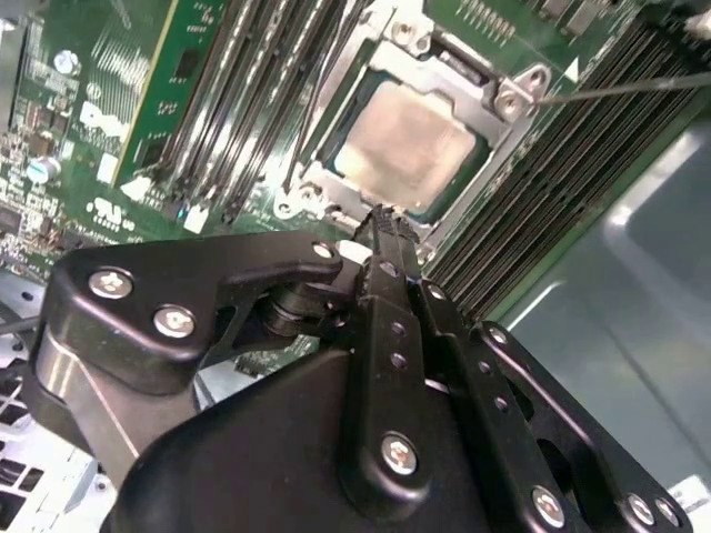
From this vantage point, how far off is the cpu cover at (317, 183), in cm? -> 17.5 centimeters
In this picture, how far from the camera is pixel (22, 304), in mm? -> 227 millimeters
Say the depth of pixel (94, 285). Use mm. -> 67 millimeters
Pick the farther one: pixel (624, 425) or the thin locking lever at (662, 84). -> pixel (624, 425)
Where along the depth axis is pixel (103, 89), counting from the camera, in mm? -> 162 millimeters
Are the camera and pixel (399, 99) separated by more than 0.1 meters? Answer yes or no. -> yes
